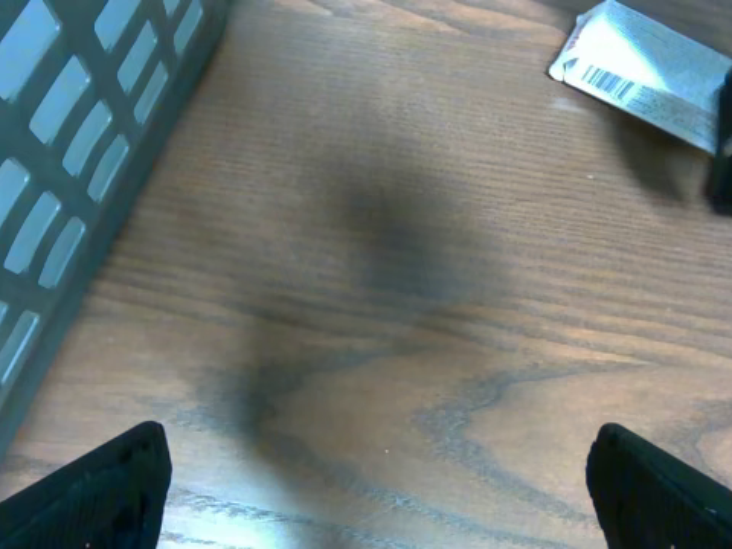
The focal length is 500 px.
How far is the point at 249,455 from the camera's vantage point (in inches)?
8.20

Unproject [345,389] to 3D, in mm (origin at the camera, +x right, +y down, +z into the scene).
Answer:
(-9, 51, 219)

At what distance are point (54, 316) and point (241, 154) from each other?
0.110 meters

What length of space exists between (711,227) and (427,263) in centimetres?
15.6

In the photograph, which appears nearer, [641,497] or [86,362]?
[641,497]

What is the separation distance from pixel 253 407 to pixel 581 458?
148 millimetres

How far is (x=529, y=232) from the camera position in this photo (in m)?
0.247

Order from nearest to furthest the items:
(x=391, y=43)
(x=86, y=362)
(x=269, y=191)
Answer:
(x=86, y=362)
(x=269, y=191)
(x=391, y=43)

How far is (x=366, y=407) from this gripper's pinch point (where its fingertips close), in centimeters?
12.5

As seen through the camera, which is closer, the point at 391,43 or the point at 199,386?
the point at 199,386

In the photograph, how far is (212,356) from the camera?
0.217 meters

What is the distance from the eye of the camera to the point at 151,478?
9.0 centimetres

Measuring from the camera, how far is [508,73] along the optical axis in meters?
0.273

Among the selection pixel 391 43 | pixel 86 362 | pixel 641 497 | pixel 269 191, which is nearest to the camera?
pixel 641 497

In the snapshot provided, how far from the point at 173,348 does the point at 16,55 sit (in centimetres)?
12.7

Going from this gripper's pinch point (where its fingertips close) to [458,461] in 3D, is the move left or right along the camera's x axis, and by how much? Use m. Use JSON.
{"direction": "right", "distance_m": 0.039}

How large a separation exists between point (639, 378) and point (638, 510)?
0.178 meters

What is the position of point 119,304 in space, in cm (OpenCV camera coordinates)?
(-10.8, 1.3, 21.9)

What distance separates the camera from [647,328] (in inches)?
9.43

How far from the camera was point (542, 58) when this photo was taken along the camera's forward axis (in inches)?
10.96

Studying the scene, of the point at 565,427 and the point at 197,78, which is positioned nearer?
the point at 565,427

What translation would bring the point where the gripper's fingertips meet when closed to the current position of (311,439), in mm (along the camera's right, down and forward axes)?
(-24, 37, 117)

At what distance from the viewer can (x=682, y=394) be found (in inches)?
9.13

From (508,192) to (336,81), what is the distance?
107 millimetres

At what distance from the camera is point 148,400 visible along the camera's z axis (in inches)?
8.27

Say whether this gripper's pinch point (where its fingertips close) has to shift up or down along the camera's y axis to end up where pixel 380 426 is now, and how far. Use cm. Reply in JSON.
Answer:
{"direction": "down", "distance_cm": 3.2}

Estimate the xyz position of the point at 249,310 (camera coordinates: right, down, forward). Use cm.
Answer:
(-5.2, 1.6, 22.4)
